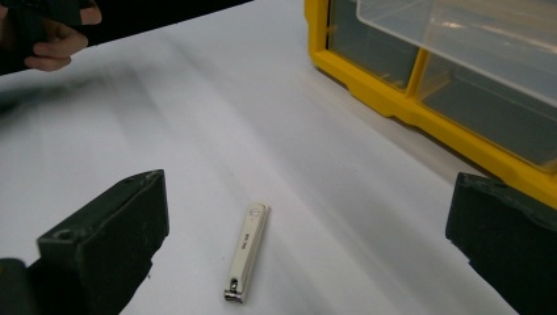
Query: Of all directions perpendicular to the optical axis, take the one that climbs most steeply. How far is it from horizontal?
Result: about 43 degrees
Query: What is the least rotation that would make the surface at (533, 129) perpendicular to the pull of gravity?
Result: about 86 degrees
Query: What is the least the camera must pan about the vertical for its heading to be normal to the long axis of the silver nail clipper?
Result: about 78 degrees
